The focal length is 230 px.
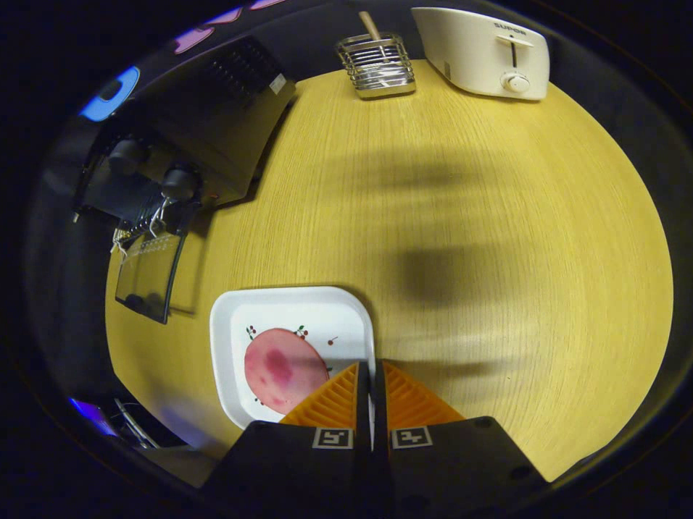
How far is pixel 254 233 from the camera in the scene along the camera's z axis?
0.207m

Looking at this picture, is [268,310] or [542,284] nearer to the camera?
[542,284]

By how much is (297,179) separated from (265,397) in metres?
0.228

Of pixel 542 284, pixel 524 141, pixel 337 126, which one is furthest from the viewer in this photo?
pixel 337 126

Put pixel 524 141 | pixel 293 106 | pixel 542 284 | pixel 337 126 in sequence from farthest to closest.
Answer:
pixel 293 106 > pixel 337 126 > pixel 524 141 > pixel 542 284

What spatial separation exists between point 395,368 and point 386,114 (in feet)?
0.915

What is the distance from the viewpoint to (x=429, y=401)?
0.084 m

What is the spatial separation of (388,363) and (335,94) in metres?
0.388

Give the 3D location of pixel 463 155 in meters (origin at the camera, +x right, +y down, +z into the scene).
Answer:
(0.100, -0.107, 0.167)

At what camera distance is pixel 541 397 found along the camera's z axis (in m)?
0.088

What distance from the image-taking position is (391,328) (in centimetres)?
14.3

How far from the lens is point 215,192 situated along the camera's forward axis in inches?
7.64

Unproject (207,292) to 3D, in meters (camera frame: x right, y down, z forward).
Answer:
(-0.143, 0.038, 0.206)

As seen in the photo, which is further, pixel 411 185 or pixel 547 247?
pixel 411 185

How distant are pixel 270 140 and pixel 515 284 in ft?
1.055

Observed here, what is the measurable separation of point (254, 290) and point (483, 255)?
0.562 ft

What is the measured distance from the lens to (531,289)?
0.120m

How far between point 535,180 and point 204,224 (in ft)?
1.153

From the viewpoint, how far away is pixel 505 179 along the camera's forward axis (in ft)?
0.488

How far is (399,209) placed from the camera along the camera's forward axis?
6.64 inches

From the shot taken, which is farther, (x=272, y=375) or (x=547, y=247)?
(x=272, y=375)

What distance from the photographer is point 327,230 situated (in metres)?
0.182

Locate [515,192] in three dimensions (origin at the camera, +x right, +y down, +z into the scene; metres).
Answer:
(0.132, -0.064, 0.143)
